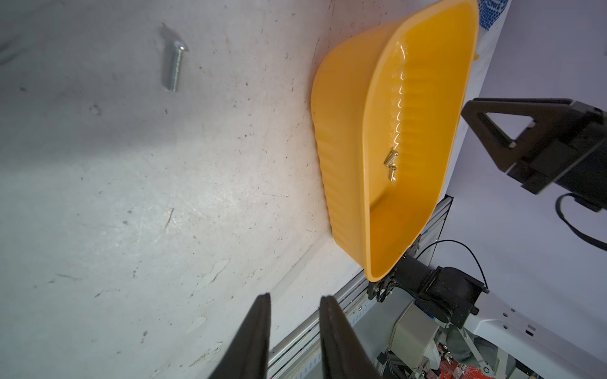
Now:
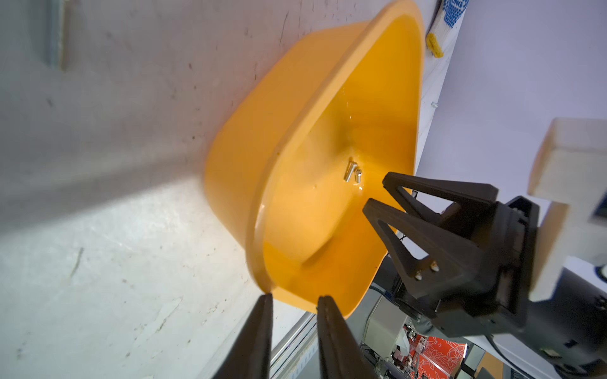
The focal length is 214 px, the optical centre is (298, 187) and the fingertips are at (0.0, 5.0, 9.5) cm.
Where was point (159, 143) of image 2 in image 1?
[223, 139]
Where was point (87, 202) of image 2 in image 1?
[178, 177]
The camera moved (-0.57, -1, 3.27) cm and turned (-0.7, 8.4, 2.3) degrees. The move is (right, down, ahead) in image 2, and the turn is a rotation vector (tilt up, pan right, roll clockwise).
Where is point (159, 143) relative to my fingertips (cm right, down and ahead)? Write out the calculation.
Same point in image 1: (223, 139)
Lens distortion: small
With the camera's turn undone = (223, 139) rotated by (0.7, -8.4, -2.3) degrees = (183, 137)
Shift in x = 183 - 159 = 24 px
Pixels from centre = 183 - 298 = -115 px
Depth = (focal length × move right - pixels from centre × move ahead) / shift = (214 × (-0.57) - (-115) × 3.27) / 24 = (-121.98 - (-376.05)) / 24 = 254.07 / 24 = 10.6 cm
Right of the camera ≈ -6.9 cm
Down from the camera ≈ -2.0 cm
From the fingertips = (right, down, depth) - fingertips = (-6.9, -2.0, 10.6) - (0.0, 5.0, 9.5) = (-6.9, -7.0, 1.1) cm
Would closing now pinch that exact spot? no
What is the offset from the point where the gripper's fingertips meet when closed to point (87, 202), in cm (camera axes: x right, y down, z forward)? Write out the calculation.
Same point in image 1: (178, 177)
Lens distortion: small
With the camera's turn undone = (178, 177) rotated by (0.7, -8.4, -2.3) degrees = (132, 179)
Shift in x = 132 - 87 = 45 px
Pixels from centre = 132 - 298 = -166 px
Depth = (focal length × move right - pixels from centre × move ahead) / shift = (214 × (-0.57) - (-166) × 3.27) / 45 = (-121.98 - (-542.82)) / 45 = 420.84 / 45 = 9.4 cm
Right of the camera = (x - centre x) × depth / focal length = (87 - 298) × 9.4 / 214 = -9.3 cm
Down from the camera = (y - centre y) × depth / focal length = (202 - 187) × 9.4 / 214 = 0.7 cm
From the fingertips = (right, down, depth) - fingertips = (-9.3, 0.7, 9.4) - (0.0, 5.0, 9.5) = (-9.3, -4.3, -0.1) cm
Would closing now pinch that exact spot? no
